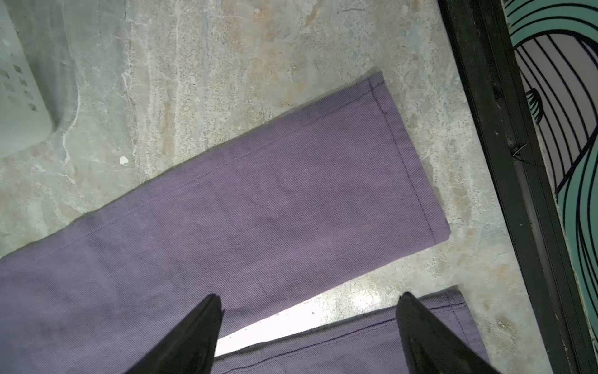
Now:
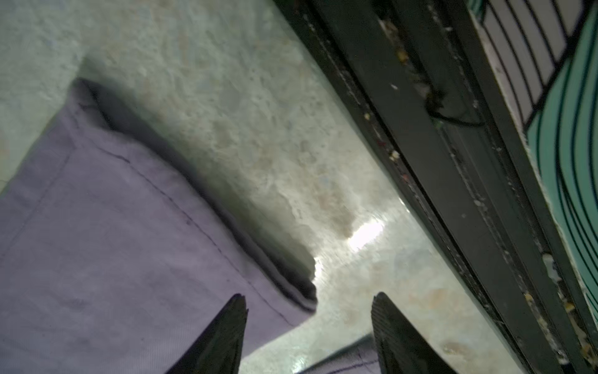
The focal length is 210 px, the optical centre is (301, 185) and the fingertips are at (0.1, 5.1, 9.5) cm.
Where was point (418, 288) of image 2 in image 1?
[490, 259]
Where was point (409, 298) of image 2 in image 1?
[483, 265]
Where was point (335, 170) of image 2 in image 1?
[464, 160]
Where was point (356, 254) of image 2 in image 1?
[459, 218]
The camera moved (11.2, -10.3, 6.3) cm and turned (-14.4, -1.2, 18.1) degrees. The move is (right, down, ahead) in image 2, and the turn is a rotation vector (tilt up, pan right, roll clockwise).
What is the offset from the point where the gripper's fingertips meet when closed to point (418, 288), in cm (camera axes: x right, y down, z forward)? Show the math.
Match in image 1: (490, 259)
Lens distortion: small
Corrected for the turn = (490, 259) rotated by (14.4, 1.2, -18.1) degrees = (500, 143)
Shift in y = 143 − 288 = -145 px
Pixels from centre = 143 − 185 = -42 px
Depth = (focal length × move down − pixels from centre × move ahead) ÷ shift = (210 × (-10.3) − (-42) × 6.3) ÷ (-145) = (-2163 − (-264.6)) ÷ (-145) = -1898.4 ÷ (-145) = 13.1 cm
Right of the camera ≈ 7.3 cm
Down from the camera ≈ 6.0 cm
From the fingertips = (right, down, depth) − fingertips = (7.3, 6.0, 13.1) − (0.1, 5.1, 9.5) = (7.2, 0.9, 3.6) cm
Would the fingertips close on that exact spot? no
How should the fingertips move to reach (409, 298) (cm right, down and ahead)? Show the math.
Match in image 1: (483, 265)
Lens distortion: small
Corrected for the turn = (483, 265) rotated by (14.4, 1.2, -18.1) degrees = (493, 151)
Shift in y = 151 − 298 = -147 px
Pixels from centre = 151 − 185 = -34 px
Depth = (focal length × move down − pixels from centre × move ahead) ÷ shift = (210 × (-10.3) − (-34) × 6.3) ÷ (-147) = (-2163 − (-214.2)) ÷ (-147) = -1948.8 ÷ (-147) = 13.3 cm
Right of the camera ≈ 6.9 cm
Down from the camera ≈ 6.7 cm
From the fingertips = (right, down, depth) − fingertips = (6.9, 6.7, 13.3) − (0.1, 5.1, 9.5) = (6.8, 1.6, 3.8) cm
Would the fingertips close on that exact spot? no
